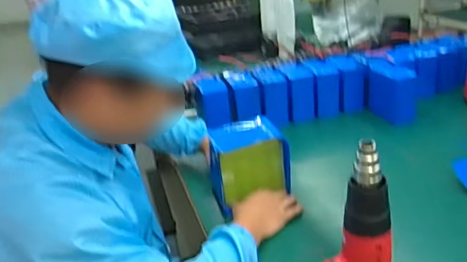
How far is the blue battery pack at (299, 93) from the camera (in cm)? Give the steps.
Edge pixels: (293, 62), (307, 122)
Real span ≈ 19.5 cm
Span in the image = √((307 - 293)² + (122 - 62)²) = 62 px
Focal length ≈ 440 px
Depth = focal length · real span / span in the image = 440 · 19.5 / 62 = 138.4 cm
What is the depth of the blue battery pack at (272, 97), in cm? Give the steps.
Edge pixels: (266, 67), (282, 128)
Real span ≈ 19.3 cm
Span in the image = √((282 - 266)² + (128 - 67)²) = 63 px
Depth = focal length · real span / span in the image = 440 · 19.3 / 63 = 134.8 cm
